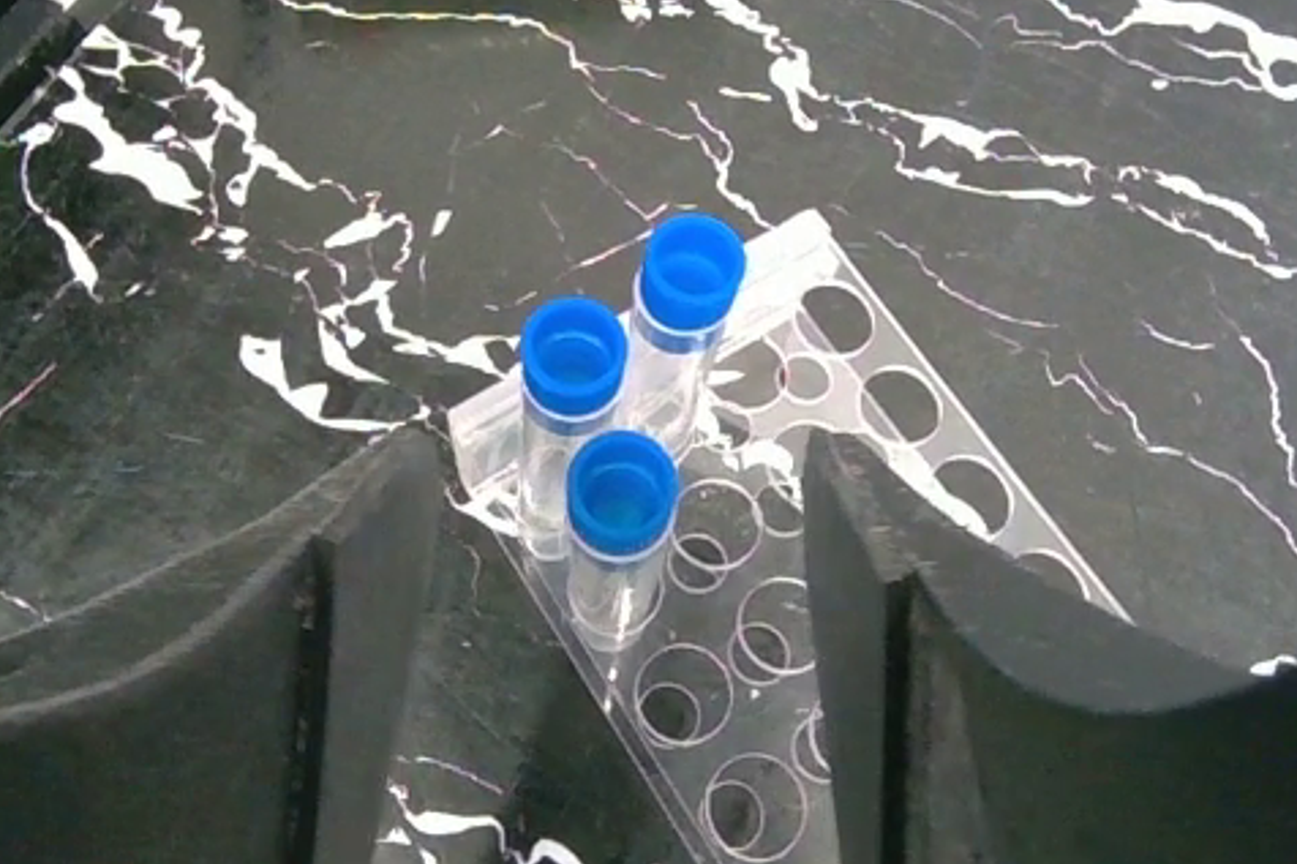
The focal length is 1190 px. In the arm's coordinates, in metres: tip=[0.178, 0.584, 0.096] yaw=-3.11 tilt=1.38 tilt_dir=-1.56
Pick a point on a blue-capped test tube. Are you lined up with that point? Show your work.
Blue-capped test tube: at (619, 470)
Going straight down, the gripper lands at: (612, 457)
Offset right in the picture: about 0.000 m
Offset up in the picture: about -0.006 m
Picture right, in the arm's axes = (cos(yaw), sin(yaw)) = (cos(-3.11), sin(-3.11)) = (-1.000, -0.032)
Picture up, in the arm's axes = (-sin(yaw), cos(yaw)) = (0.032, -1.000)
Move = offset right * picture right + offset up * picture up = 0.000 * (-1.000, -0.032) + (-0.006) * (0.032, -1.000) = (0.000, 0.006) m
New position = tip + move = (0.178, 0.584) + (0.000, 0.006) = (0.178, 0.590) m
Distance to move = sqrt(0.000^2 + 0.006^2) = 0.006 m
Lined up (within 0.02 m)? 0.006 < 0.02, so yes
